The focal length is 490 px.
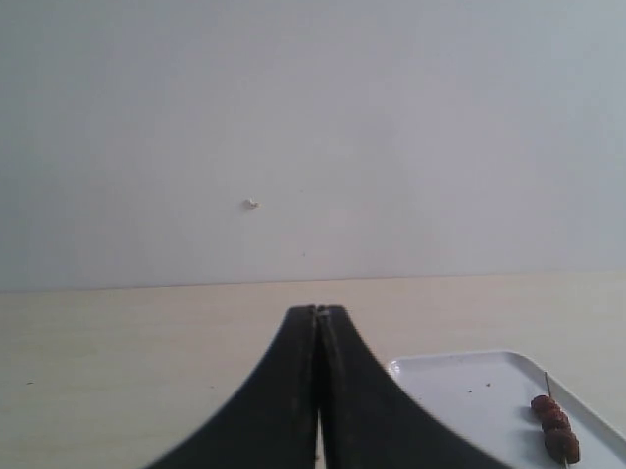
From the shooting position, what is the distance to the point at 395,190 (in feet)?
2.411

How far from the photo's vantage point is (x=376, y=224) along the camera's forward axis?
75.0 centimetres

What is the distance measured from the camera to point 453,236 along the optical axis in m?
0.804

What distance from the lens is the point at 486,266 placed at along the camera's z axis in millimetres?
850

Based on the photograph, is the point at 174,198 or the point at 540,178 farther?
the point at 540,178

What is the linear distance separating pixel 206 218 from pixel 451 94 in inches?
15.28

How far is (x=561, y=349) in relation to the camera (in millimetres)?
644

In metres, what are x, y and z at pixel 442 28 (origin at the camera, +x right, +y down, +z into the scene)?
(0.174, -0.277, 0.650)

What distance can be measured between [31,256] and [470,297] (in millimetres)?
618

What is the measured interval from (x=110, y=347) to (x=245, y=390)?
0.522 metres

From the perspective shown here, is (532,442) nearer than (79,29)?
Yes

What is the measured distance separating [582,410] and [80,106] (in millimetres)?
642

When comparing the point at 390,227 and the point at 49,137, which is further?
the point at 390,227

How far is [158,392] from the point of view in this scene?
0.485 meters

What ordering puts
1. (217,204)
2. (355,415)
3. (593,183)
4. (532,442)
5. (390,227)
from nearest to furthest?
(355,415), (532,442), (217,204), (390,227), (593,183)

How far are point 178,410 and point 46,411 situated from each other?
114 mm

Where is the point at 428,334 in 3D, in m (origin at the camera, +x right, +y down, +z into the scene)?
(0.150, 0.129, 0.645)

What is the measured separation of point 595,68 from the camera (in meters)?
0.746

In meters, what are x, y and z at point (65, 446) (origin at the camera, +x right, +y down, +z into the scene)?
(-0.203, 0.173, 0.412)

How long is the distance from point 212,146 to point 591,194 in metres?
0.650

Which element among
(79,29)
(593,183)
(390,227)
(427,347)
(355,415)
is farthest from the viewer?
(593,183)

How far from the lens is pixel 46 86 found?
54.8cm

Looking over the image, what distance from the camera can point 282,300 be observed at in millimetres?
689
